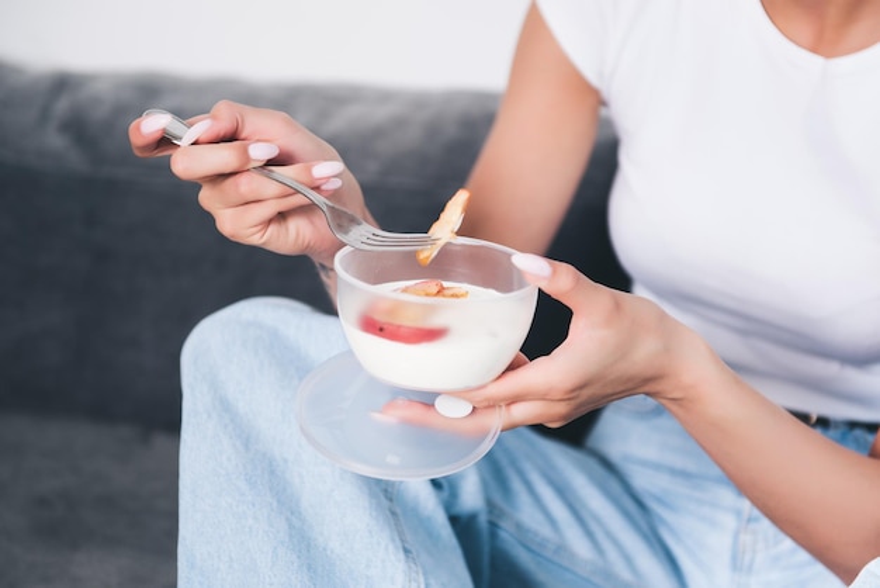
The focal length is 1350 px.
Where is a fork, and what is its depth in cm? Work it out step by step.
Location: (329, 210)
Opposite edges: (144, 114), (428, 246)
Apparent size = √((428 - 144)² + (246 - 114)²) = 313 px
Real size ≈ 18.5 cm
Depth = focal length · real size / apparent size = 1350 · 18.5 / 313 = 79.8 cm
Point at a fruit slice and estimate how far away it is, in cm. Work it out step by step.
Location: (401, 331)
Opposite edges: (359, 325), (442, 336)
Apparent size = √((442 - 359)² + (336 - 325)²) = 84 px
Real size ≈ 4.4 cm
Depth = focal length · real size / apparent size = 1350 · 4.4 / 84 = 70.7 cm
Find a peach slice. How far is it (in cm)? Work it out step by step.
Location: (446, 225)
Opposite edges: (422, 263), (467, 190)
Apparent size = √((467 - 422)² + (263 - 190)²) = 86 px
Real size ≈ 5.1 cm
Depth = focal length · real size / apparent size = 1350 · 5.1 / 86 = 80.1 cm
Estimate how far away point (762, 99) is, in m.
0.900
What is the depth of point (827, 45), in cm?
88.1
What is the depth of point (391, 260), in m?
0.803
